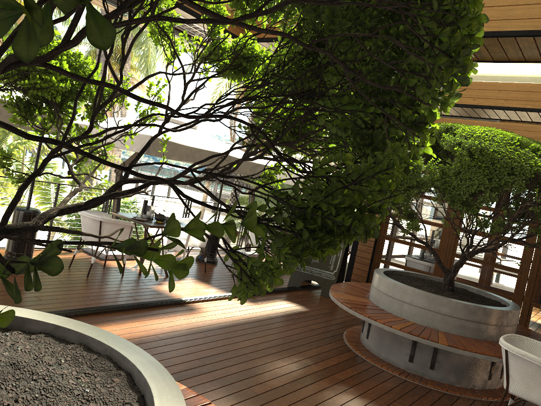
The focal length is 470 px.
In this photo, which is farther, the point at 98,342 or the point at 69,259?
the point at 69,259

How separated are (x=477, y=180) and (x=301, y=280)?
13.7ft

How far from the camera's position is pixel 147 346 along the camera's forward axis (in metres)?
4.12

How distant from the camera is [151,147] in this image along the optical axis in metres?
5.21

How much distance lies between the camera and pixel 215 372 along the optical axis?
3887mm

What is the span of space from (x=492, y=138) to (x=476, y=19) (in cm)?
416

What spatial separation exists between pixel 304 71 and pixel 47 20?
1.21m

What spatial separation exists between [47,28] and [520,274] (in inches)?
332

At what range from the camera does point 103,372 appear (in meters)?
1.77

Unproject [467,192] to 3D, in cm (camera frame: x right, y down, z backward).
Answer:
(171, -2, -407)

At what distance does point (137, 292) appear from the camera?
568cm

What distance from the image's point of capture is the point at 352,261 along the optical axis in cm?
911

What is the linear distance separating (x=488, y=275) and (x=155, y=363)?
285 inches

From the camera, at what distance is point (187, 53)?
2290 mm

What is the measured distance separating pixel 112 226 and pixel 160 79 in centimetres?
392

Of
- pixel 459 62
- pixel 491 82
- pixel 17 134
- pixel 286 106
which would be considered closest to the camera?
pixel 459 62

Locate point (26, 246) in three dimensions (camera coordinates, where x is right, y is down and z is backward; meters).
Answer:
(-2.95, 0.63, -5.65)

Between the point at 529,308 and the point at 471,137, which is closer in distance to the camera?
the point at 471,137

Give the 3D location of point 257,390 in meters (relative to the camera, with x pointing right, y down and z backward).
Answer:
(-0.10, 1.56, -3.72)

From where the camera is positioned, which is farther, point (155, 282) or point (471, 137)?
point (155, 282)

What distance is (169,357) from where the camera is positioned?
13.1 ft

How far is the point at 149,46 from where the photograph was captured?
26.5m

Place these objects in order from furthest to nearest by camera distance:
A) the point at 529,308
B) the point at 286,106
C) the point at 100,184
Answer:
the point at 100,184 > the point at 529,308 > the point at 286,106
